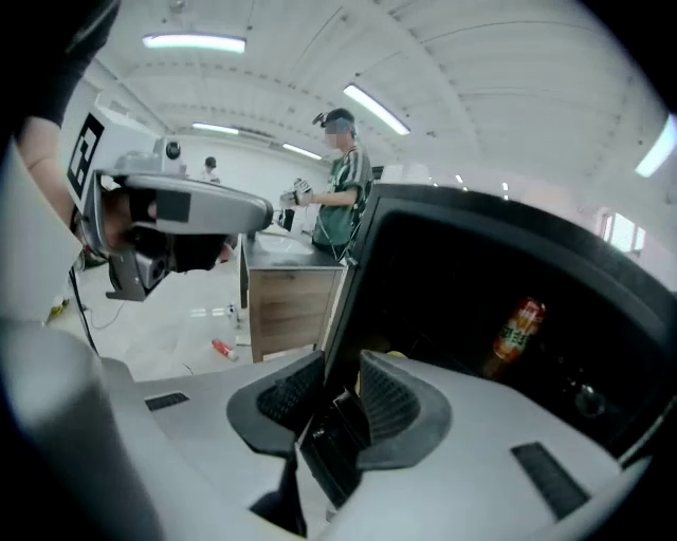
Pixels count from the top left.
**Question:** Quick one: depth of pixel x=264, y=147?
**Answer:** Approximately 172.3 inches.

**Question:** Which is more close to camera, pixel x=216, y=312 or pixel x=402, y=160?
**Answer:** Pixel x=216, y=312.

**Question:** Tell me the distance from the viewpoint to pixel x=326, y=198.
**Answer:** Approximately 41.7 inches.

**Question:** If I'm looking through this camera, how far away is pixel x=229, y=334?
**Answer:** Approximately 43.6 inches.

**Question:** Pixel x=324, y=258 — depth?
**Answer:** Approximately 39.9 inches.

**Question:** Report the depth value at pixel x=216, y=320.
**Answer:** Approximately 45.7 inches.

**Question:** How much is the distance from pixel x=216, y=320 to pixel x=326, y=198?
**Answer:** Approximately 54.0 inches.

